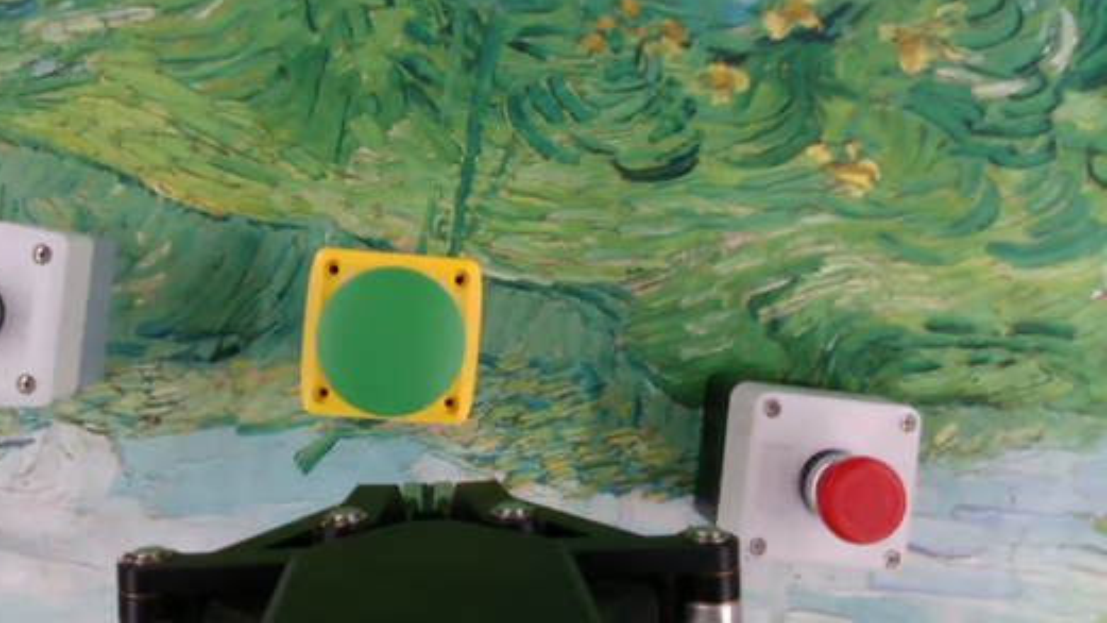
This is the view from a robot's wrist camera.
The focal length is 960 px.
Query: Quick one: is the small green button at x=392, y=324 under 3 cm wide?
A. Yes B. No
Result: B
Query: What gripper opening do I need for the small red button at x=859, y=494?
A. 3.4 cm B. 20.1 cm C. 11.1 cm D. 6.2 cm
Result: A
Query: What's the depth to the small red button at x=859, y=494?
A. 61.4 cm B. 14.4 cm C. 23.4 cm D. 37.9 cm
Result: D
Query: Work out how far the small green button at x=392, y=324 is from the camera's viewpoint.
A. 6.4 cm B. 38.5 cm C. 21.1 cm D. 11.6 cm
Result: B
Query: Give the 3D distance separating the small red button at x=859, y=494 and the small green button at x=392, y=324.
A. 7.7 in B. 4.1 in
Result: A
